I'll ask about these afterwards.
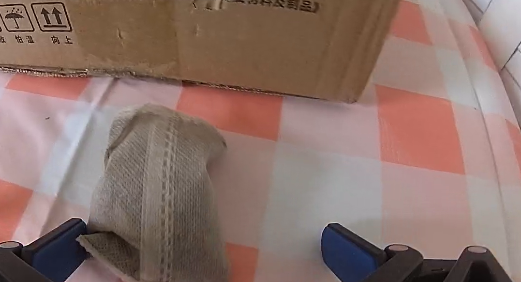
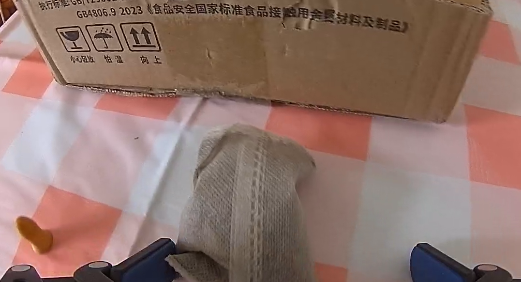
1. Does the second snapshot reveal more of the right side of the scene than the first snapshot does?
no
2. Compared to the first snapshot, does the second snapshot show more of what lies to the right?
no
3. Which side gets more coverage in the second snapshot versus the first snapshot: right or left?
left
